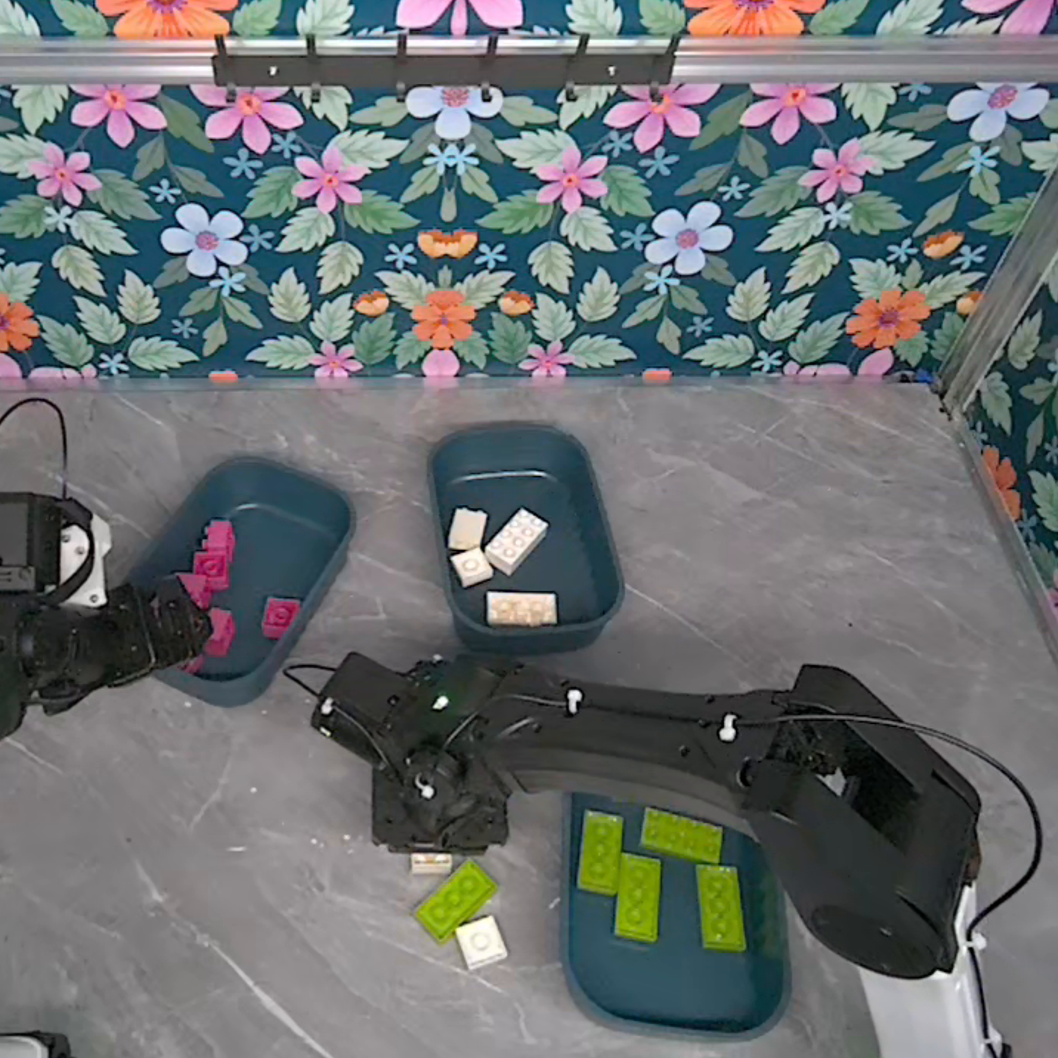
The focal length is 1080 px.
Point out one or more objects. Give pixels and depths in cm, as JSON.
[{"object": "green long brick", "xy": [603, 850], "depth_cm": 88.4}, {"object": "green long brick", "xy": [639, 890], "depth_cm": 86.1}, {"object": "green long brick", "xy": [469, 887], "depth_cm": 87.0}, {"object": "white small brick", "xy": [480, 943], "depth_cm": 83.7}, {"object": "black bracket on rail", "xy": [402, 73], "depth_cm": 93.3}]
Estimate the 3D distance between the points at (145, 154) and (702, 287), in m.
0.592
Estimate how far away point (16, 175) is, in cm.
104.9
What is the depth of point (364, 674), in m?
0.735
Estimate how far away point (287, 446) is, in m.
1.166
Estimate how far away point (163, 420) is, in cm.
119.0
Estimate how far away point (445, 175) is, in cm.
105.8
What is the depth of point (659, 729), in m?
0.564
